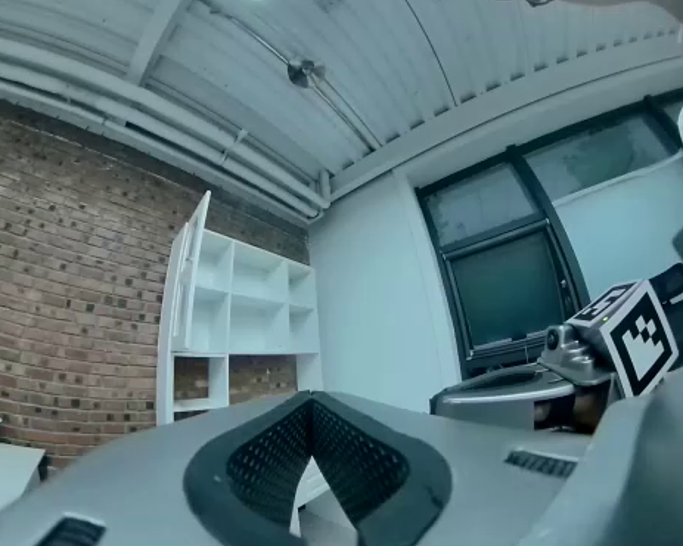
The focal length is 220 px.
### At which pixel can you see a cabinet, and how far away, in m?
column 247, row 322, 1.4 metres

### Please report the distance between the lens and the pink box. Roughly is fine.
not visible

